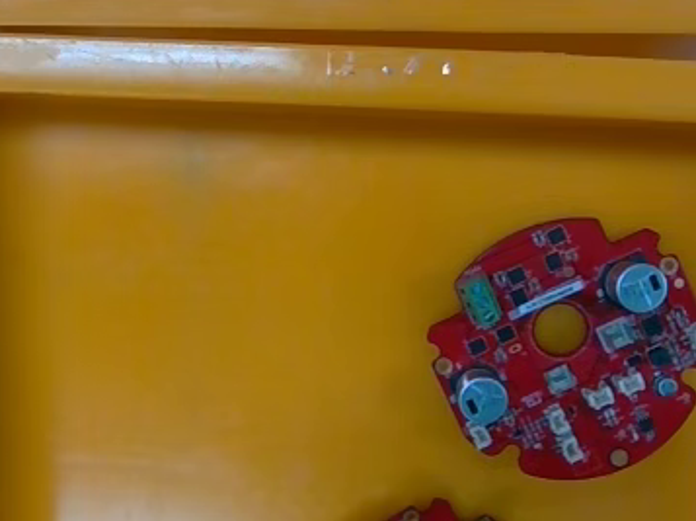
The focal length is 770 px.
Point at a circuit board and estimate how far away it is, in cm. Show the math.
Location: (626, 389)
Edges: (515, 234), (630, 464)
Apparent span = √((630 − 515)² + (464 − 234)²) = 257 px
Real span ≈ 9.0 cm
Distance = focal length × real span / apparent span = 770 × 9.0 / 257 = 27.0 cm
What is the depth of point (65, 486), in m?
0.296
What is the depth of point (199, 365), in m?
0.282
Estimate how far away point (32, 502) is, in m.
0.299
